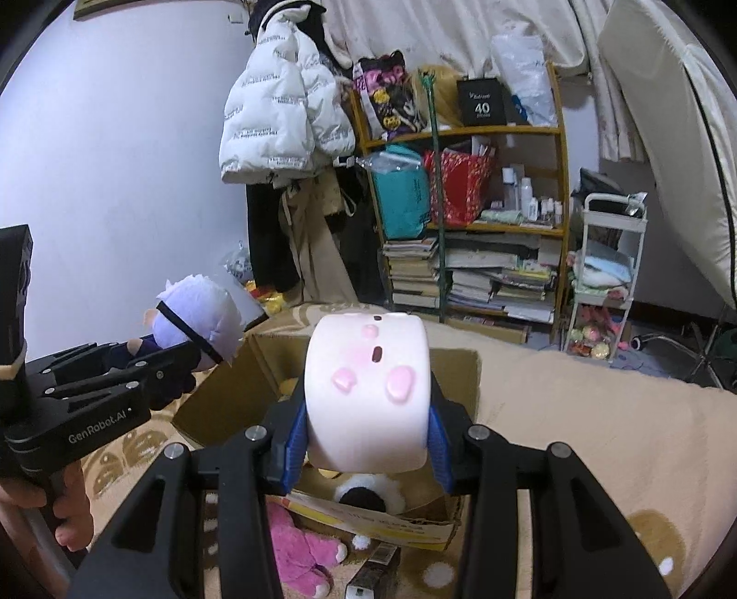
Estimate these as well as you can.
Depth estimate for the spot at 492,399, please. ~30 centimetres
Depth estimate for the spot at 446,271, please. ~104 centimetres
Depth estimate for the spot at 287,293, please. ~117 centimetres
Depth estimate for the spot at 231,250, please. ~117 centimetres
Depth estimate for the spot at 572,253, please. ~70 centimetres
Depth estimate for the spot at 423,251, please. ~100 centimetres
